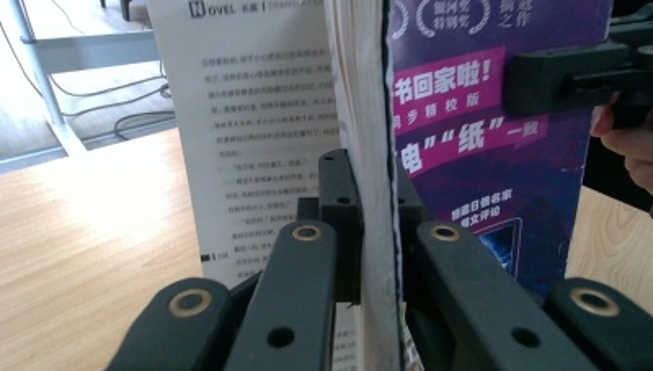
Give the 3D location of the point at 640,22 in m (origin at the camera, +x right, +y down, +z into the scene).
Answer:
(0.148, -0.077, 0.163)

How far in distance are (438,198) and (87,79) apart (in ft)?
7.952

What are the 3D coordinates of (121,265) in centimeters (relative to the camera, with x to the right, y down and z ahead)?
(-16.7, 6.5, 29.0)

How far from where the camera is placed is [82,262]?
290mm

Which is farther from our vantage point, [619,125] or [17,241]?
[17,241]

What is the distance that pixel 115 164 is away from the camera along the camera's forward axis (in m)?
0.404

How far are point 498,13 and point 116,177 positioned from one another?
1.279 feet

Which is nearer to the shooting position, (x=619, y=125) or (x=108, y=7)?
(x=619, y=125)

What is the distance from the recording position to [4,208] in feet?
1.090

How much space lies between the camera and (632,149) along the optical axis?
0.177 meters

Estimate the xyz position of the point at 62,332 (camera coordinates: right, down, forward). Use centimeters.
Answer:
(-17.8, 9.9, 24.1)

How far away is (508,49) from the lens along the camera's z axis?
143 mm

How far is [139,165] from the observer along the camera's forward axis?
40.7cm

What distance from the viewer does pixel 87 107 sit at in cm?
179.7

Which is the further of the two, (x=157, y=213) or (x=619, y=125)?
(x=157, y=213)

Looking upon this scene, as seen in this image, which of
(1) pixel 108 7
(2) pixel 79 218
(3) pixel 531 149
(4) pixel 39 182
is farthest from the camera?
(1) pixel 108 7

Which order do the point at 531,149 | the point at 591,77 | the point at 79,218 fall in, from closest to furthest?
the point at 591,77 < the point at 531,149 < the point at 79,218

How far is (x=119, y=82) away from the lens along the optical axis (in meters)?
2.061

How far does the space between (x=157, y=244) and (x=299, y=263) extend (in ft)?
0.949

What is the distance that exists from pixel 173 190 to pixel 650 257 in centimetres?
50.0

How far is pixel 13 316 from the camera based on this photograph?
24.7 cm

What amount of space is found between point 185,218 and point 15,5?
5.168 ft

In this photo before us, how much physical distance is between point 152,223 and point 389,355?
314 mm
